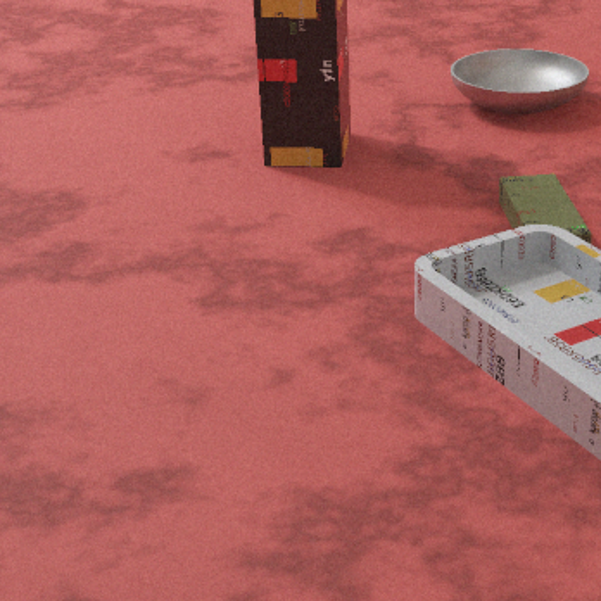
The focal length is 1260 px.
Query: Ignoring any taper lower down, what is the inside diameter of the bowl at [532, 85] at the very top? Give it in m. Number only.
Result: 0.078
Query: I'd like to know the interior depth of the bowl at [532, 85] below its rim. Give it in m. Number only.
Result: 0.020
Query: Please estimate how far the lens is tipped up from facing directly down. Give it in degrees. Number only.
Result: 62
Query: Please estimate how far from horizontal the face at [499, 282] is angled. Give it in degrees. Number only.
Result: 2
